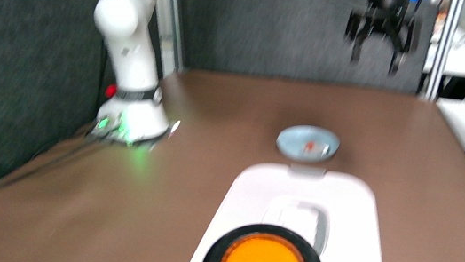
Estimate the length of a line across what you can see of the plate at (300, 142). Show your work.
Actual span ≈ 19.0 cm
Edge pixels: (276, 143), (339, 143)
Apparent span = 339 - 276 = 63 px
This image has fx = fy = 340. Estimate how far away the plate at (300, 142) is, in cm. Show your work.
Distance from the camera = focal length * actual span / apparent span = 340 * 19.0 / 63 = 102.5 cm
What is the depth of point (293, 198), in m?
0.548
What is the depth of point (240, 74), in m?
1.648
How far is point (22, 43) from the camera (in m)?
0.875
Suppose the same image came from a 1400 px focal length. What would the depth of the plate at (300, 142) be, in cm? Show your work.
Distance from the camera = focal length * actual span / apparent span = 1400 * 19.0 / 63 = 422.2 cm
